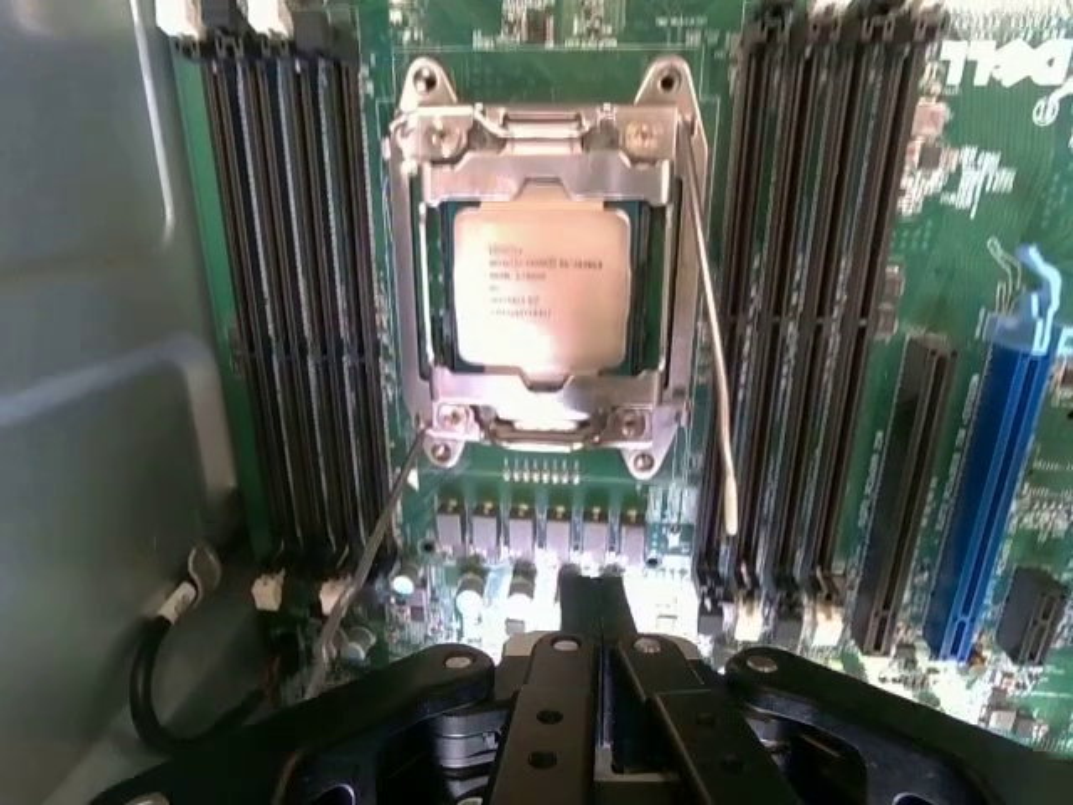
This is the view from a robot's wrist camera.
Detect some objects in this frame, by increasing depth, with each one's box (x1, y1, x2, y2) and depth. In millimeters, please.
1. black memory slot: [813, 17, 924, 589], 138 mm
2. blue expansion slot: [924, 247, 1066, 662], 146 mm
3. black expansion slot: [850, 334, 957, 654], 155 mm
4. black expansion slot: [186, 35, 387, 574], 156 mm
5. silver CPU processor: [386, 57, 708, 480], 158 mm
6. metal CPU socket: [453, 188, 630, 379], 158 mm
7. black memory slot: [203, 59, 295, 558], 160 mm
8. black memory slot: [282, 59, 347, 564], 161 mm
9. black cable: [129, 615, 265, 755], 161 mm
10. black memory slot: [319, 60, 364, 555], 162 mm
11. black memory slot: [238, 62, 315, 558], 165 mm
12. black plastic connector: [996, 567, 1070, 664], 174 mm
13. black memory slot: [337, 64, 389, 533], 177 mm

